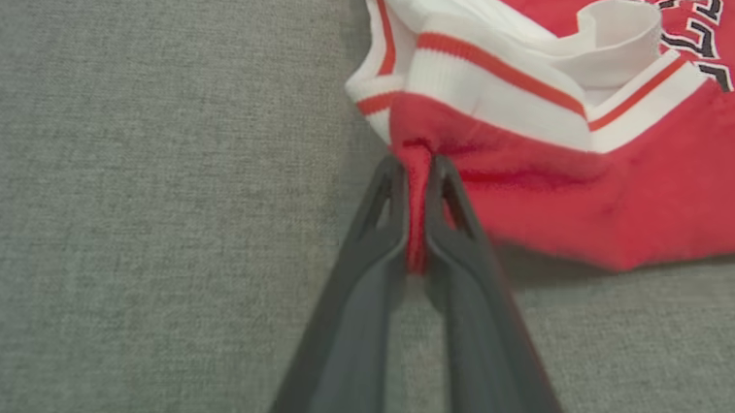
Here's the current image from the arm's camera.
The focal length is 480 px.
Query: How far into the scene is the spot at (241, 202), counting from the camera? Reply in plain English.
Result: Roughly 14.7 centimetres from the viewpoint.
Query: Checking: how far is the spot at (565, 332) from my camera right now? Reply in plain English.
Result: 14.2 centimetres, roughly.
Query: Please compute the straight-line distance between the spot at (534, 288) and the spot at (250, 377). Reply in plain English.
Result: I get 8.5 centimetres.
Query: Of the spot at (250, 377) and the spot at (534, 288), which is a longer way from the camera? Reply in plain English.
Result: Looks like the spot at (534, 288).
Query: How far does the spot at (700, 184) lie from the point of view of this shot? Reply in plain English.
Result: Approximately 16.5 centimetres.
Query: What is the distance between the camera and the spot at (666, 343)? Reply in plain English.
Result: Maybe 14.4 centimetres.
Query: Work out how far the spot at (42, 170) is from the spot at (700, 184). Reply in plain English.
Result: Straight line: 21.9 centimetres.
